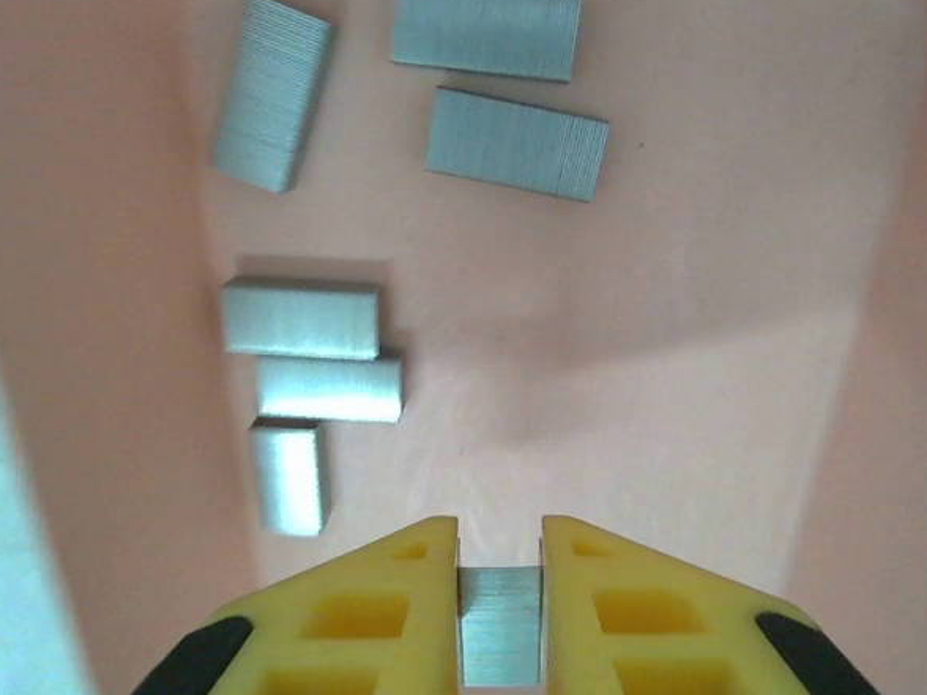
Question: Is the salmon-orange tray at <732, 301> to your left, gripper-wise?
Answer: nope

Question: Forward gap along the gripper's axis between gripper tips and the salmon-orange tray at <732, 301>? Round it.
Answer: Around 0.03 m forward.

